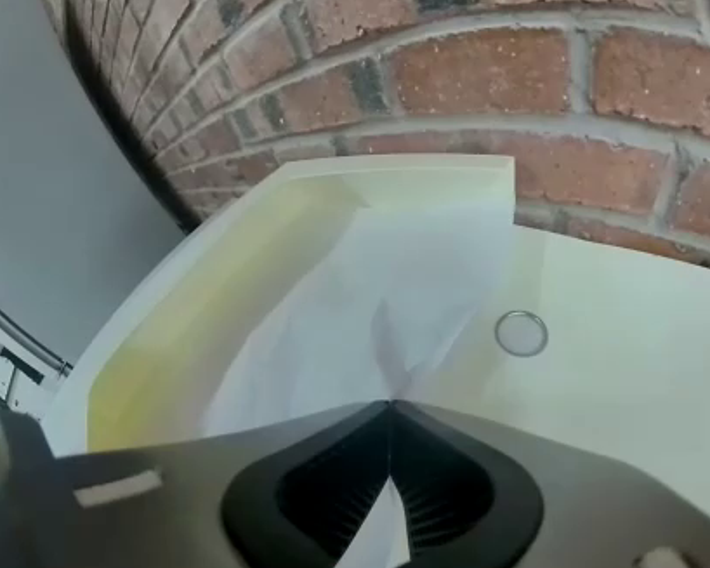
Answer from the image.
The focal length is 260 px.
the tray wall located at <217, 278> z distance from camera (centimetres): 21.1
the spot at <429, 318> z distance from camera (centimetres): 15.5
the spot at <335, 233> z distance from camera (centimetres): 24.1
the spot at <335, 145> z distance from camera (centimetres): 22.8
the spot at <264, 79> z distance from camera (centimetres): 21.0
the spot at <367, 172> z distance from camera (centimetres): 20.9
